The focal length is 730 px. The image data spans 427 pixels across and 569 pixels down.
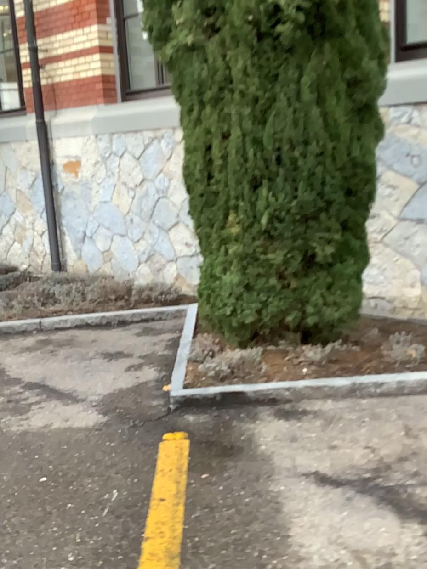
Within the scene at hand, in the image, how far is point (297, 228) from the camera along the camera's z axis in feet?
13.4

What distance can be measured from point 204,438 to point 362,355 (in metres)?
1.18

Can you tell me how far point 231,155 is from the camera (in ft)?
13.2

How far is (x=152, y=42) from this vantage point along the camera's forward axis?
4.16 m

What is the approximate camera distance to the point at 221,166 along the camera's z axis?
161 inches

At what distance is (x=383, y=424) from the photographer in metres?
3.59

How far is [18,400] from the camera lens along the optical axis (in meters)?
4.35

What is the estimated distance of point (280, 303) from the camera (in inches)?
166

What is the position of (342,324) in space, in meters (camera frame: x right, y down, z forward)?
(0.78, 0.24, 4.44)

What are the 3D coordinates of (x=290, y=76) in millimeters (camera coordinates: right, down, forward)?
(400, -1083, 3810)

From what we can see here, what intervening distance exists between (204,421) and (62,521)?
43.7 inches

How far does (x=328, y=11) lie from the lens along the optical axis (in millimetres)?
3840

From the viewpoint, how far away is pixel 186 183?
4306mm

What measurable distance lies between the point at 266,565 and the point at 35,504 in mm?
1101

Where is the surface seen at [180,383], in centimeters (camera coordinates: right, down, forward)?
(-19, 56, 415)

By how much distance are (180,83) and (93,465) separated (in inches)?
83.9
